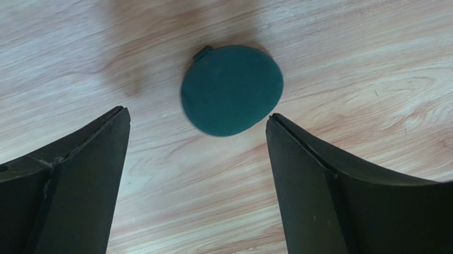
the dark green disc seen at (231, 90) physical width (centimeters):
5.2
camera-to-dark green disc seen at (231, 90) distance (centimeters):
15.2
